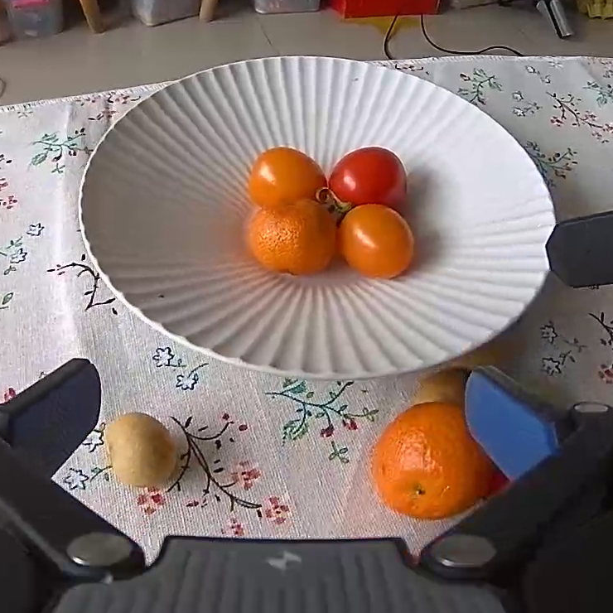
If the robot visits the mandarin located at (292, 235) first and then the small brown fruit located at (138, 451), which way does it travel between them, left or right?
A. left
B. right
Answer:
A
Suppose a haze effect is added that grows stronger toward the bottom of the picture; which of the red tomato located at (369, 177) or the small brown fruit located at (138, 451) looks hazier?
A. the red tomato
B. the small brown fruit
Answer:
B
Going sideways from the left border of the picture to the mandarin located at (292, 235), would the path cross the small brown fruit located at (138, 451)'s horizontal position?
A. yes
B. no
Answer:
A
